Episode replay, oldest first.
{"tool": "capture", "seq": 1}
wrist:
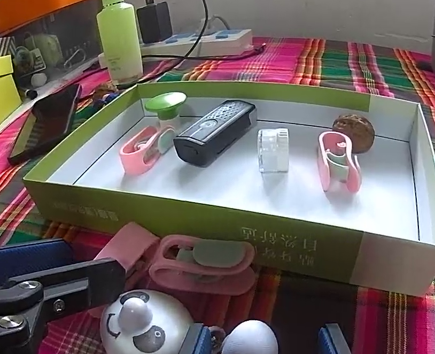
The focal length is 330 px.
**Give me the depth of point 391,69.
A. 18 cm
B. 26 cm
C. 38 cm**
C. 38 cm

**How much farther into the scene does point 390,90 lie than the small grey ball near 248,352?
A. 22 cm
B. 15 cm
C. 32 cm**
A. 22 cm

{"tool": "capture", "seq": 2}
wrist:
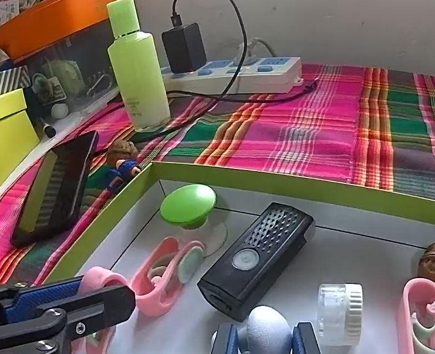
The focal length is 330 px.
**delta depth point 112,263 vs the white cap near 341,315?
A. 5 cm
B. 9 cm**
B. 9 cm

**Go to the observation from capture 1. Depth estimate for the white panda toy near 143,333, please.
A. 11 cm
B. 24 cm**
A. 11 cm

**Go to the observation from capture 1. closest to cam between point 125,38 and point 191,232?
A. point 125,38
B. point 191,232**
B. point 191,232

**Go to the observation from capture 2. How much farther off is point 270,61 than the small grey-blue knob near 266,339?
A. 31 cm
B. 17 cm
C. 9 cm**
A. 31 cm

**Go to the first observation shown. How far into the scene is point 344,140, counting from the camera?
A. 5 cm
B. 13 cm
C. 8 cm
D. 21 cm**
D. 21 cm

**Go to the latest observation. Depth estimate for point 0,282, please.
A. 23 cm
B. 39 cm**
A. 23 cm

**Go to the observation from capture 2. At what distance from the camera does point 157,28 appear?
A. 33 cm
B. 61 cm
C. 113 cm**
B. 61 cm

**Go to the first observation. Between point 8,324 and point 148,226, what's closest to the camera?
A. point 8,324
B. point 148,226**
A. point 8,324

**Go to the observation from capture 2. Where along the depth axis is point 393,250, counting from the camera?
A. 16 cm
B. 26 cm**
A. 16 cm

